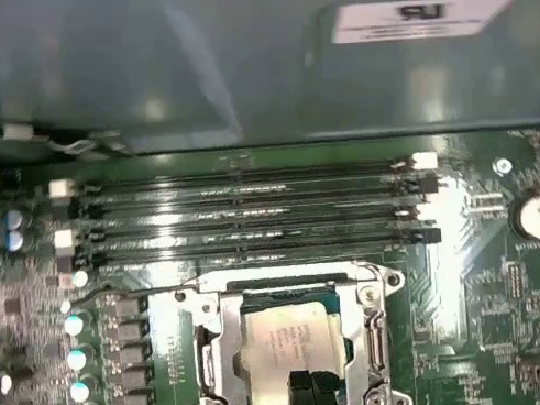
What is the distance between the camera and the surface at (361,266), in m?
Approximately 0.188 m.
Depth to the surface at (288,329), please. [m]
About 0.182 m.
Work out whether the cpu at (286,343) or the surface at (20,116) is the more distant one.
The cpu at (286,343), it's more distant.
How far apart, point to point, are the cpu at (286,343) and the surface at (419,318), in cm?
That's roughly 6.0 cm.
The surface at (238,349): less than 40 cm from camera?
yep
